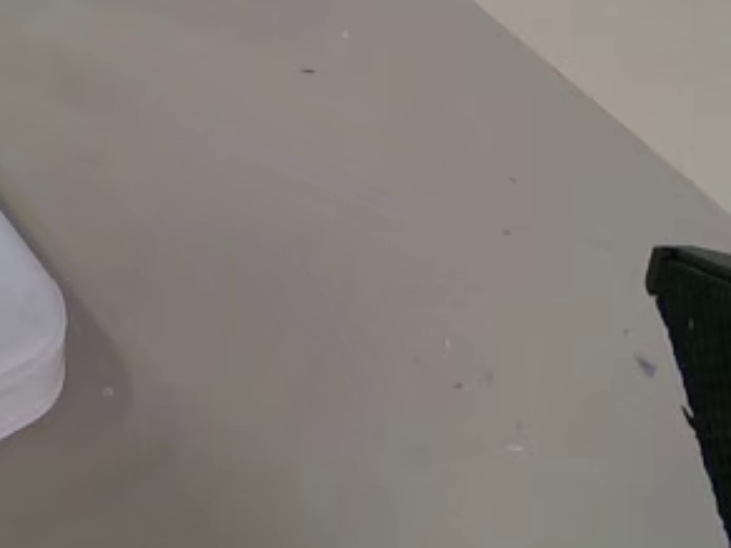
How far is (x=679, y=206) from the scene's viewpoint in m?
0.32

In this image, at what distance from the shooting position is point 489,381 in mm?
231

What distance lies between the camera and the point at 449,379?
23.0 cm

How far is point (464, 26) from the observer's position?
348 mm
